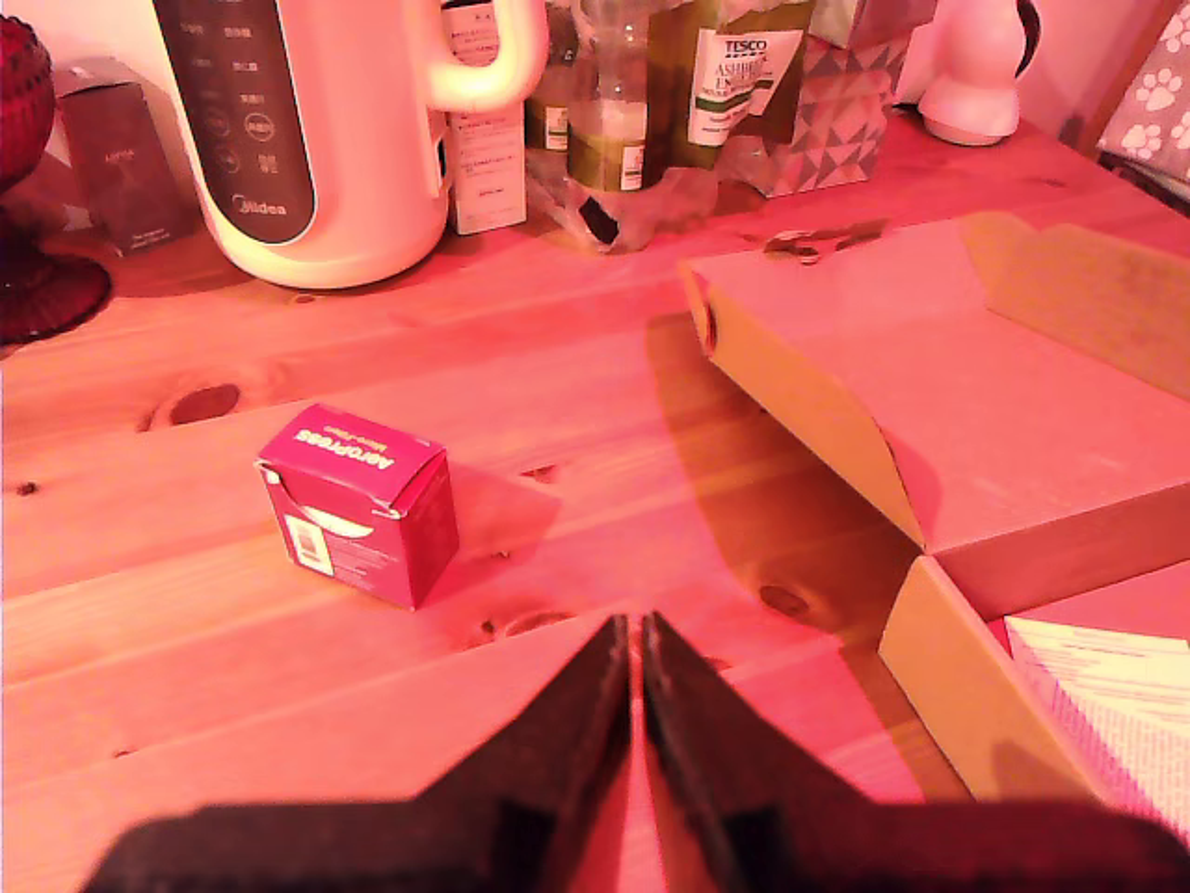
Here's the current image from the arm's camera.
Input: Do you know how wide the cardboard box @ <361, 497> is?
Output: I'd say 9.3 centimeters.
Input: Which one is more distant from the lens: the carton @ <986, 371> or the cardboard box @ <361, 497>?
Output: The carton sits farther back.
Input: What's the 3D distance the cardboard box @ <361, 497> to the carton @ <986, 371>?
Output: ~32.3 centimeters
